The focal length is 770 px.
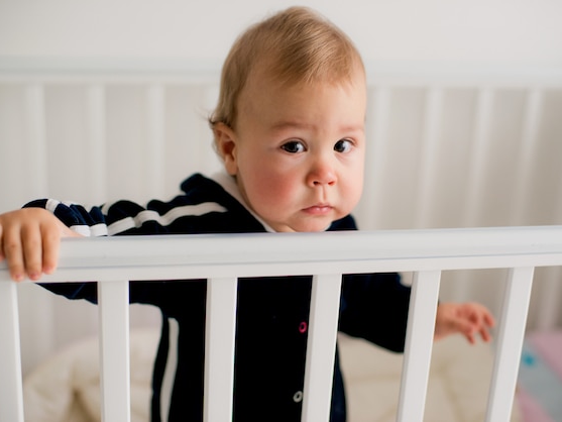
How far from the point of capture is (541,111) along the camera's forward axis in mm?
1546

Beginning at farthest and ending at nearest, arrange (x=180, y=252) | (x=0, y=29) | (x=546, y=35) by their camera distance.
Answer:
(x=546, y=35)
(x=0, y=29)
(x=180, y=252)

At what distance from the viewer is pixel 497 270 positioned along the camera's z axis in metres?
1.64

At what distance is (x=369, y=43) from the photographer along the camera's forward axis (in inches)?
55.6

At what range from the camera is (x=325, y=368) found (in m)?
0.64

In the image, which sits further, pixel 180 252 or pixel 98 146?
pixel 98 146

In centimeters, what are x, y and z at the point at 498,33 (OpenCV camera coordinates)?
(42, -34, 148)

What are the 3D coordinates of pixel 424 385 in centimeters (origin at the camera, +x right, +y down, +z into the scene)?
(13, 15, 68)

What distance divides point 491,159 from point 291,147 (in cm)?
92

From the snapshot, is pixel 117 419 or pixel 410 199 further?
pixel 410 199

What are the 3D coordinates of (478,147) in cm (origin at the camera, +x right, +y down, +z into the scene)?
(37, -12, 144)

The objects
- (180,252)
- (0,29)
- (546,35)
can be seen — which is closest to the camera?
(180,252)

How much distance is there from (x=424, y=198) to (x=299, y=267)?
2.87 ft

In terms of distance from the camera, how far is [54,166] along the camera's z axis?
1.37 meters

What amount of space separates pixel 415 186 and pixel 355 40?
0.33 metres

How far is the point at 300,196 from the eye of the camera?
741 millimetres

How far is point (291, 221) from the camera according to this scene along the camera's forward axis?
2.52 ft

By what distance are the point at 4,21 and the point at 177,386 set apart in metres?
0.72

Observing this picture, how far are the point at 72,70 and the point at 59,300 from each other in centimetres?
50

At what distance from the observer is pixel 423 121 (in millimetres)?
1500

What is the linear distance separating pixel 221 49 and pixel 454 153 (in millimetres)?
524

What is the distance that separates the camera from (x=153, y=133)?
1287 millimetres
